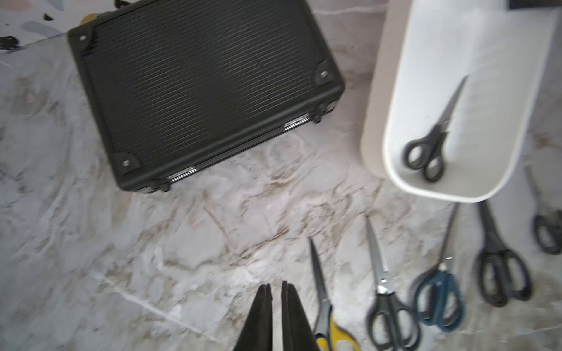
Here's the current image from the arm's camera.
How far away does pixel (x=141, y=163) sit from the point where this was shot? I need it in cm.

Approximately 22.2 cm

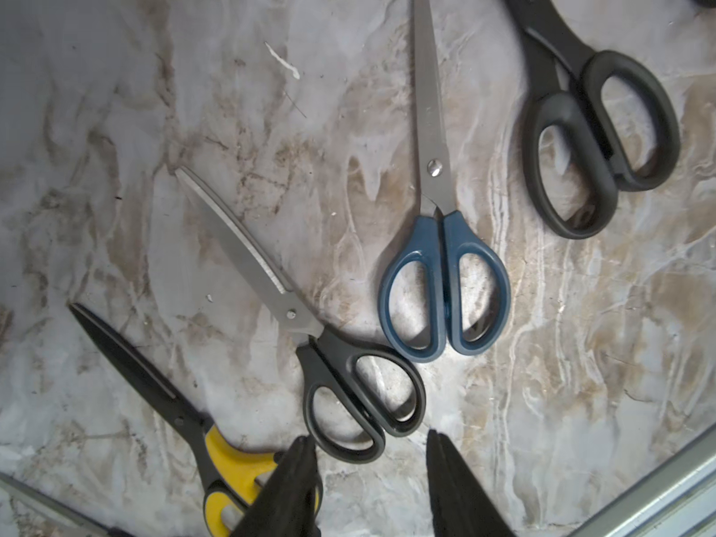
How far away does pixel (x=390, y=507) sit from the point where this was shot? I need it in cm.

Approximately 18.1 cm

